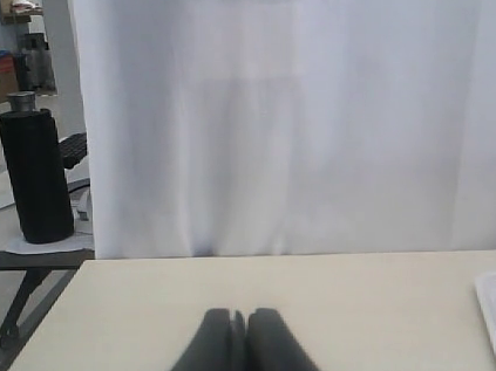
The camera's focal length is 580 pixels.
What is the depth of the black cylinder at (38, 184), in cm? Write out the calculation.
True size ≈ 17.5 cm
Endpoints: (24, 112), (50, 241)
Size in the image = √((50 - 24)² + (241 - 112)²) = 132 px
Distance = focal length · true size / size in the image = 580 · 17.5 / 132 = 76.9 cm
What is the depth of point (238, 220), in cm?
69.8
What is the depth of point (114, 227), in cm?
70.5
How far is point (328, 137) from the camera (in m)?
0.650
